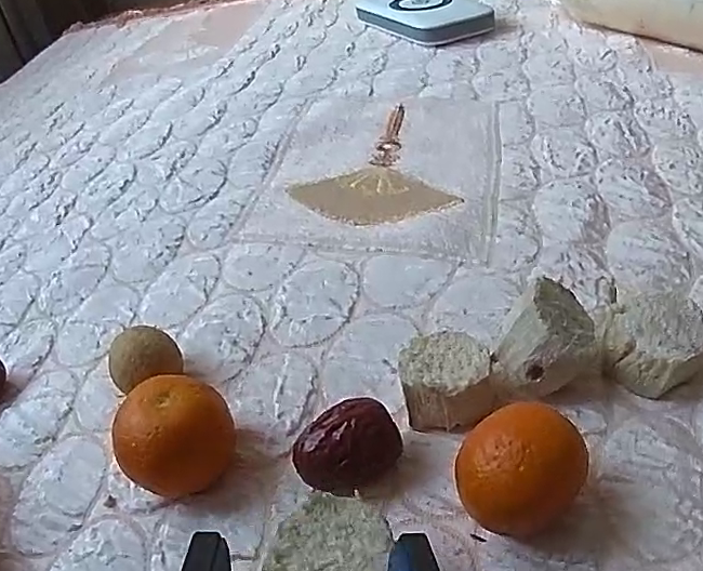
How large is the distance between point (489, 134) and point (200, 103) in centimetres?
17.9

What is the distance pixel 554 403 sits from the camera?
181 mm

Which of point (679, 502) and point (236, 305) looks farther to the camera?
point (236, 305)

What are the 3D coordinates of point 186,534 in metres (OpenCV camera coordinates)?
(-0.044, 0.066, 0.166)

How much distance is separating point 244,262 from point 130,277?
50 millimetres

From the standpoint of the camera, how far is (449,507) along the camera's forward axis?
0.531ft

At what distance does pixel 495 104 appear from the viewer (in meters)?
0.328

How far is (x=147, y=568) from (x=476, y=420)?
9.8cm

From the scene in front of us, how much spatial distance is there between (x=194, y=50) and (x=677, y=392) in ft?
1.385

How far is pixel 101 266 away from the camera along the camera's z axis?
0.270m

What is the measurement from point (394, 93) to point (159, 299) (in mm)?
182

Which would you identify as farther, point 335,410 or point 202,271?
point 202,271

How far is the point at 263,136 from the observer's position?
0.337 meters

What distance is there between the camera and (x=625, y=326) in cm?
17.7

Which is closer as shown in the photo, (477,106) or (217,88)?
(477,106)

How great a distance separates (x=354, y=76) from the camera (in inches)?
14.99

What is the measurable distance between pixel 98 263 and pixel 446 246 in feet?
0.475

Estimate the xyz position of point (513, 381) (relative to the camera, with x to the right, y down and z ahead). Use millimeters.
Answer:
(45, 26, 180)

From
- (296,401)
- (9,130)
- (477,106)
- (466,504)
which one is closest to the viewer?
(466,504)

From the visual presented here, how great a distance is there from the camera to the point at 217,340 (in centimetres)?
22.3

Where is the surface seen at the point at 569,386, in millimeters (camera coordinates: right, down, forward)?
(63, 28, 184)

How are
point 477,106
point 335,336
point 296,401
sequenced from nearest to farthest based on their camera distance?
point 296,401, point 335,336, point 477,106

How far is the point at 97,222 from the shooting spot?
302mm
